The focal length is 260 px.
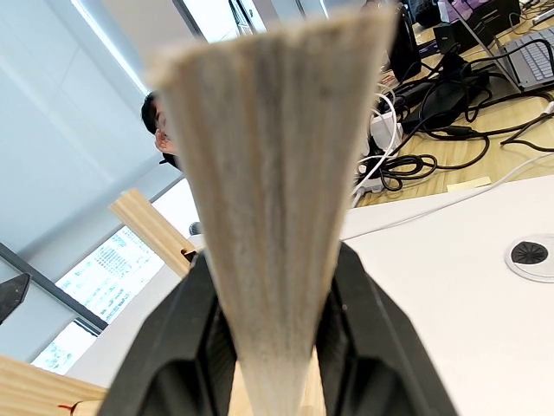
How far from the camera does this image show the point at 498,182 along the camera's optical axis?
33.8 centimetres

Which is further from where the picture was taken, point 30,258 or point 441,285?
point 30,258

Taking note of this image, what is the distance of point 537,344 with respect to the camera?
0.641ft

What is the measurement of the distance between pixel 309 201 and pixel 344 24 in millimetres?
30

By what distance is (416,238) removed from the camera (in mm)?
335

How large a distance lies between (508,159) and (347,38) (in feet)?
1.497

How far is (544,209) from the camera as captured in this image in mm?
273

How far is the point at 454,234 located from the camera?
31.0 centimetres

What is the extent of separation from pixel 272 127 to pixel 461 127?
551mm

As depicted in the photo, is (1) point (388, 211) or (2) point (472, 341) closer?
(2) point (472, 341)

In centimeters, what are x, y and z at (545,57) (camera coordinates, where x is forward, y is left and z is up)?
(49.3, -52.5, 32.2)

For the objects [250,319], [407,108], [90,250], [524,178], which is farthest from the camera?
[90,250]

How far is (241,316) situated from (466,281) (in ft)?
0.924

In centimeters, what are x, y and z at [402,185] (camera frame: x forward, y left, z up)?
(43.0, -20.5, 6.0)

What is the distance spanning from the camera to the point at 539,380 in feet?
0.588

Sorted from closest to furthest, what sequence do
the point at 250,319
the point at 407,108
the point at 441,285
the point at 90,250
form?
the point at 250,319 → the point at 441,285 → the point at 407,108 → the point at 90,250

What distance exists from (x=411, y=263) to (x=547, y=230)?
4.99 inches

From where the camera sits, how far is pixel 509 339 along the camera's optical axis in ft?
0.683

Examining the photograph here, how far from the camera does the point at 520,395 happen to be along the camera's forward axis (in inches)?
7.05

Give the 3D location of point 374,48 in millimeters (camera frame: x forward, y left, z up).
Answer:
(42, -16, 28)

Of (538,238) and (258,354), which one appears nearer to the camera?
(258,354)

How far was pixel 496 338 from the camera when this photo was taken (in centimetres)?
21.3

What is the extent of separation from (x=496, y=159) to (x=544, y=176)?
0.288 feet
